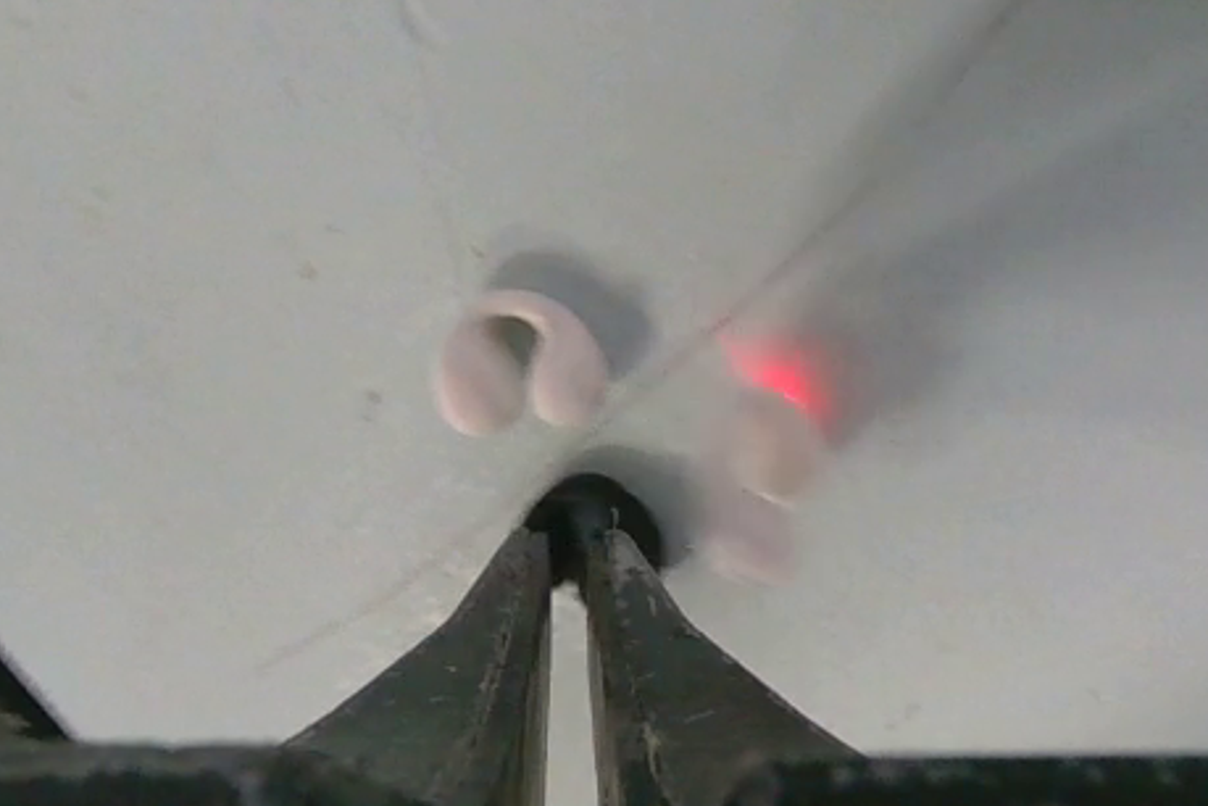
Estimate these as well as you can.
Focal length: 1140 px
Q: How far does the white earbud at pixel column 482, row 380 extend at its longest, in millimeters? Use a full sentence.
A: In the real world, the longest dimension of the white earbud at pixel column 482, row 380 is about 27 millimeters.
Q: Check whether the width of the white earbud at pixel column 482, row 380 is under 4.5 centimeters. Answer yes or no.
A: Yes
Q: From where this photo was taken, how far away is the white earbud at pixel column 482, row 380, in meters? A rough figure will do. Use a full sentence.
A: From the viewpoint of this photo, the white earbud at pixel column 482, row 380 is 0.18 meters away.
